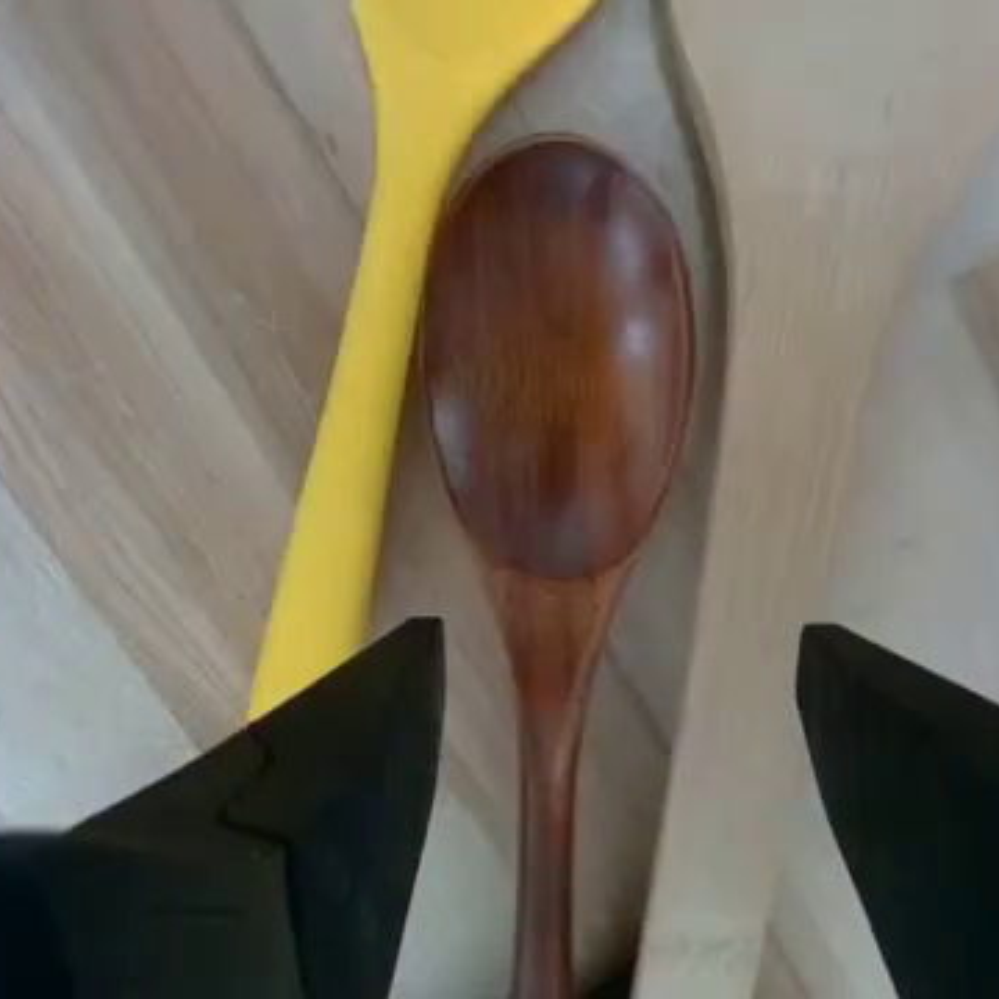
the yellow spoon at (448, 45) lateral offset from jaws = Left by 23 mm
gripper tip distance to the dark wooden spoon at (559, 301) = 51 mm
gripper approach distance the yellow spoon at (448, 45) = 42 mm
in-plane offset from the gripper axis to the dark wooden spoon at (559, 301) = Left by 8 mm, then up by 38 mm
